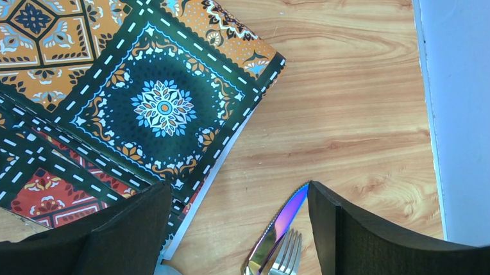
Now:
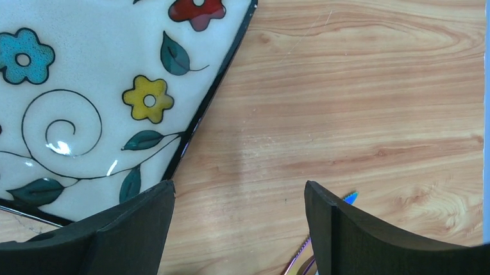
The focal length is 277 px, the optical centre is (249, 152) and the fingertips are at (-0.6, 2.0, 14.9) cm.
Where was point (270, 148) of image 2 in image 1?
[229, 142]
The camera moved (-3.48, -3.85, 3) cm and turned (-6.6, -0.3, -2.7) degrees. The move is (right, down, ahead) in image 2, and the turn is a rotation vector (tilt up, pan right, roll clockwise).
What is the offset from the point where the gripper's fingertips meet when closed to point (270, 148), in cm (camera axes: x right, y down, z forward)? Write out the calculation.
Match in image 1: (229, 142)
Lens distortion: small
With the camera's turn undone = (229, 142) rotated by (6.6, 0.3, 2.7) degrees = (232, 109)
Parallax in y = 109 - 148 = -39 px
Pixels from centre = 109 - 152 = -43 px
Depth = (focal length * move down - pixels from centre * move ahead) / parallax = (277 * (-3.85) - (-43) * 3) / (-39) = (-1066.45 - (-129)) / (-39) = -937.45 / (-39) = 24.0 cm
Right of the camera = (x - centre x) * depth / focal length = (270 - 249) * 24.0 / 277 = 1.8 cm
Down from the camera = (y - centre y) * depth / focal length = (148 - 152) * 24.0 / 277 = -0.3 cm
From the fingertips = (right, down, depth) - fingertips = (1.8, -0.3, 24.0) - (-0.6, 2.0, 14.9) = (2.4, -2.3, 9.1) cm
Between the fingers? no
